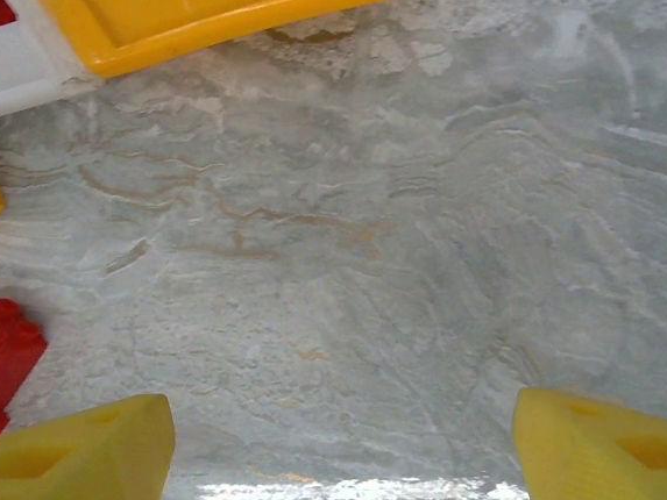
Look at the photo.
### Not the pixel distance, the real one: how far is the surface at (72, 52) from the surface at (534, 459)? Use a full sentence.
A straight line from the surface at (72, 52) to the surface at (534, 459) would be 18.6 centimetres long.

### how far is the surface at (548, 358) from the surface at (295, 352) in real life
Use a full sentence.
distance from the surface at (295, 352) to the surface at (548, 358) is roughly 9.0 centimetres

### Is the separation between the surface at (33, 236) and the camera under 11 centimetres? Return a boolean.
False

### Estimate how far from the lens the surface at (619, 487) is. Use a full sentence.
In this image, the depth of the surface at (619, 487) is roughly 6.1 centimetres.

